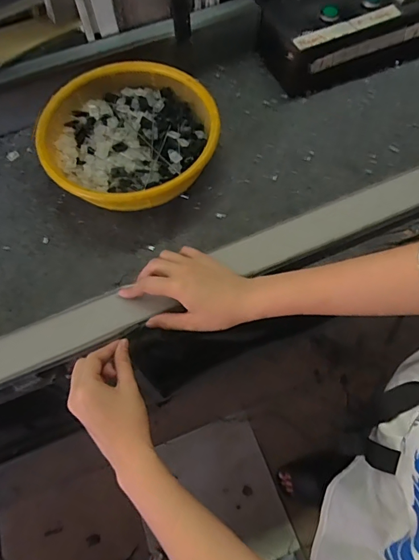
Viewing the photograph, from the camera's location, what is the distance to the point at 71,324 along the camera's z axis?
0.487 m

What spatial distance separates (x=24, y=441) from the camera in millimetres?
1152

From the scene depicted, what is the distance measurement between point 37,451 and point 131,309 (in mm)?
939

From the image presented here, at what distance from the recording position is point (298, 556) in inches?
45.00

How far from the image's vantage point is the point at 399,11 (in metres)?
0.603

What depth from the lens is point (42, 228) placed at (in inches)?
22.07

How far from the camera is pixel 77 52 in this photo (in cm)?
60.9

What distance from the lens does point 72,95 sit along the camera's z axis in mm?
583

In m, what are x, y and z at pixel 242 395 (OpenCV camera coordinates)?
(0.106, 0.368, 1.332)

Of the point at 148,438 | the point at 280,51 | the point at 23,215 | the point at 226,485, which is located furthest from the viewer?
the point at 226,485

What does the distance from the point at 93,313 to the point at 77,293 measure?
0.047 m

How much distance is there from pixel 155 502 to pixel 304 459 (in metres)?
0.989

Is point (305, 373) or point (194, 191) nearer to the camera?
point (194, 191)

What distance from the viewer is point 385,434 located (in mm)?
414

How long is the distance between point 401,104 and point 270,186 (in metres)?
0.251

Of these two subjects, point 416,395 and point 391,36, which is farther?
point 391,36

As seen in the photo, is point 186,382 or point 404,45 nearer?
point 404,45

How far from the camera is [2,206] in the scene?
578 millimetres

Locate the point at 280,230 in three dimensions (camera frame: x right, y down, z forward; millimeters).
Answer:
(91, -64, 531)

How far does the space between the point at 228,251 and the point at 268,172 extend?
14.5 centimetres

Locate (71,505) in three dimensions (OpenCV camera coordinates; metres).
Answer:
(-0.391, 0.637, 1.182)

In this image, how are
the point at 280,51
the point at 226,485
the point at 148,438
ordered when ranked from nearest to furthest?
the point at 148,438 < the point at 280,51 < the point at 226,485

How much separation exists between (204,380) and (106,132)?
0.931 meters
